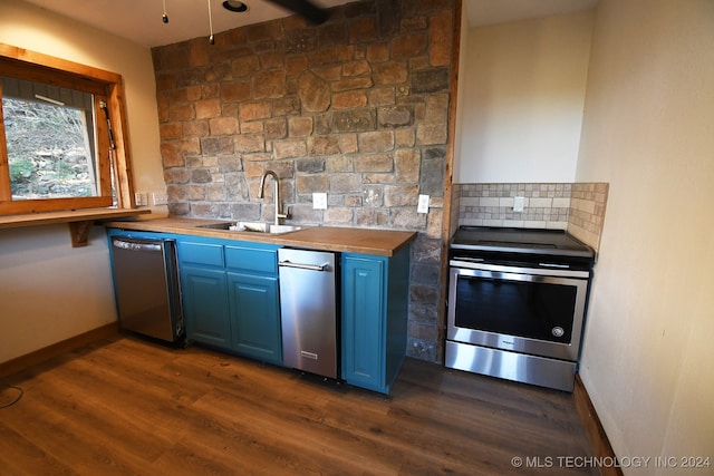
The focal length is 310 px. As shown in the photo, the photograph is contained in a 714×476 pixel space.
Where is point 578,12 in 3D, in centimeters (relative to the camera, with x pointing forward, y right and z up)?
(219, 158, 160)

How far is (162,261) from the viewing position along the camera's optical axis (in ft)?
7.63

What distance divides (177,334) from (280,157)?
5.38 feet

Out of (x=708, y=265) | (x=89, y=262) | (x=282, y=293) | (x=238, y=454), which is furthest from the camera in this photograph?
(x=89, y=262)

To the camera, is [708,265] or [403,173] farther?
[403,173]

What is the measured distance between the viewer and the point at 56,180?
238 centimetres

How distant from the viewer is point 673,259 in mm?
1085

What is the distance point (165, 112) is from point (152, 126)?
0.62ft

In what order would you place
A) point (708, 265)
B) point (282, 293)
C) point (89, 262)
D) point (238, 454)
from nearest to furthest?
point (708, 265) < point (238, 454) < point (282, 293) < point (89, 262)

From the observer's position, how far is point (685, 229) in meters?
1.04

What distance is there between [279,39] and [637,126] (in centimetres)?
238

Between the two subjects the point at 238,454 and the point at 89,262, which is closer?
the point at 238,454

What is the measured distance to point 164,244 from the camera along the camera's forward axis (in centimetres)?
229

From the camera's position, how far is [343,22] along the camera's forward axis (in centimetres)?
218

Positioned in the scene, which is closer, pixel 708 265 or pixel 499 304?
pixel 708 265

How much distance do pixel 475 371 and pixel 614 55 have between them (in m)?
2.11

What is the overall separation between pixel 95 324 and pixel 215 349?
1.11 m

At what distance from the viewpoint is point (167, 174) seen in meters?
3.07

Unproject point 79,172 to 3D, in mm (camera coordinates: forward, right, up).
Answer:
(2518, -2265, 538)

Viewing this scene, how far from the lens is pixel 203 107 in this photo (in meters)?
2.79

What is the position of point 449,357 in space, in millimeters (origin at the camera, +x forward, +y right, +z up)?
(2195, 656, -850)

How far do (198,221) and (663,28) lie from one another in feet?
10.4

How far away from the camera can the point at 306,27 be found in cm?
231
